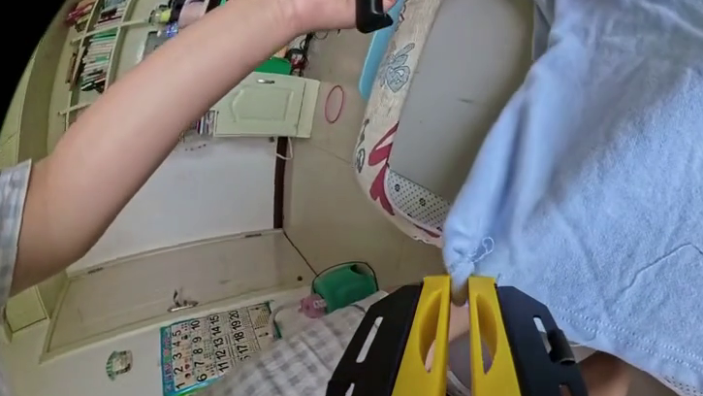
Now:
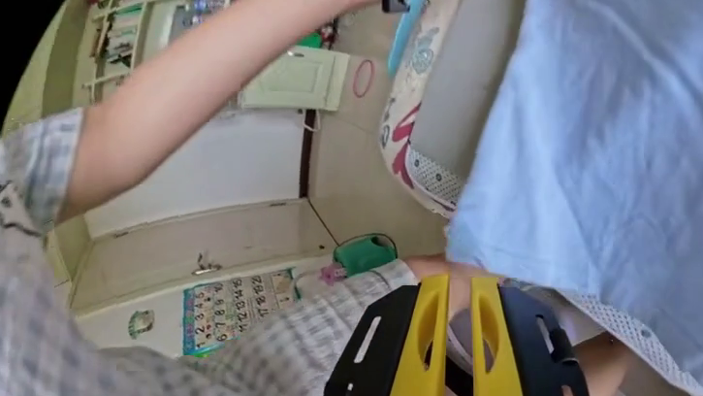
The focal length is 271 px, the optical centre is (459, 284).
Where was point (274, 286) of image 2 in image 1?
[253, 321]
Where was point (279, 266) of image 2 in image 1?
[257, 300]
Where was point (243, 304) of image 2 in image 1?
[221, 341]
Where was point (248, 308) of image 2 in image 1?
[227, 345]
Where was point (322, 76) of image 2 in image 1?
[293, 103]
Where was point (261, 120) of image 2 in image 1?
[233, 150]
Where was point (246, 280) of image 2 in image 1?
[223, 316]
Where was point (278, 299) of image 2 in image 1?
[257, 334]
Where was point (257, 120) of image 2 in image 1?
[229, 150]
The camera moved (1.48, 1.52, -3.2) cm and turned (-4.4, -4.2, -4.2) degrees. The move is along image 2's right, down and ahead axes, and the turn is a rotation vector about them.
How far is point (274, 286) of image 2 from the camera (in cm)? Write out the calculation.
In image 1: (253, 321)
Lens distortion: too large to triangulate
Depth ~ 132.1 cm
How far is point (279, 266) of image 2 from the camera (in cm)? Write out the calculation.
In image 1: (257, 300)
Lens distortion: too large to triangulate
Depth ~ 142.4 cm
